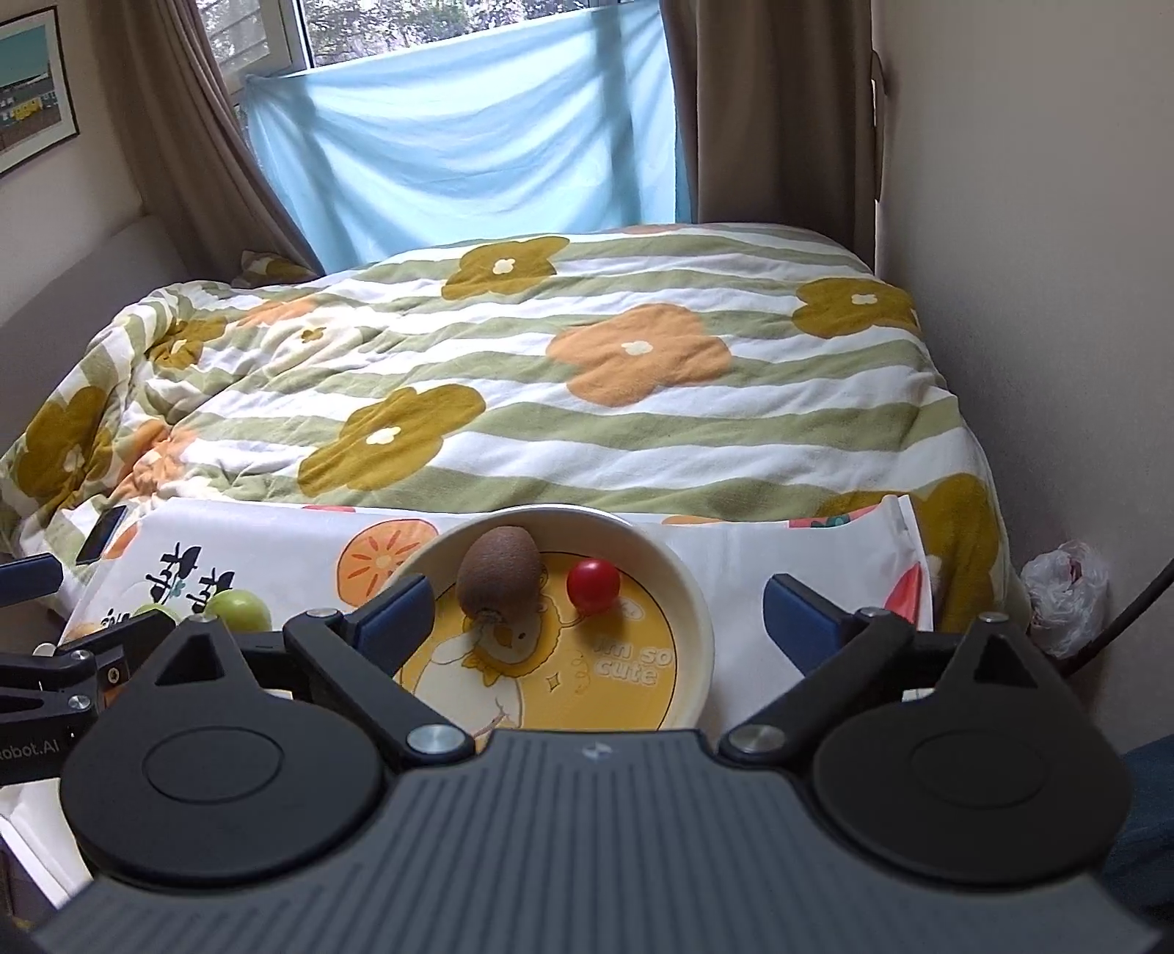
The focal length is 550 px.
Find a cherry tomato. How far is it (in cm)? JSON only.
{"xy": [593, 581], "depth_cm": 30.7}
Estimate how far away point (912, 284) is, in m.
1.030
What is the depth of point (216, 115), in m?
1.106
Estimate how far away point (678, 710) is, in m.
0.248
